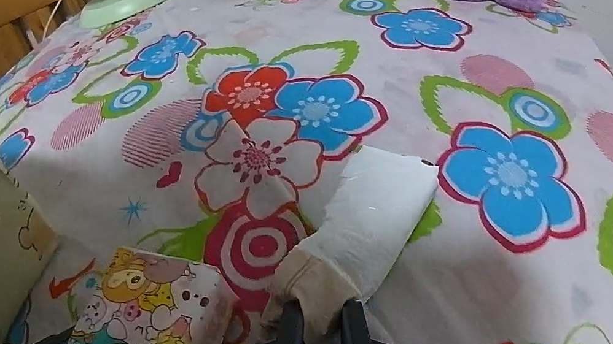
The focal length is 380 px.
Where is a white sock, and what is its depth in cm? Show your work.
Pixel: (373, 209)
Endpoints: (320, 222), (390, 269)
Size in the image = √((390 - 320)² + (269 - 222)²) = 84 px
Real size ≈ 3.1 cm
Depth = focal length × real size / size in the image = 380 × 3.1 / 84 = 14.0 cm
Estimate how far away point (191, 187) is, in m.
0.18
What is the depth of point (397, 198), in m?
0.14
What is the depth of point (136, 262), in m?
0.13
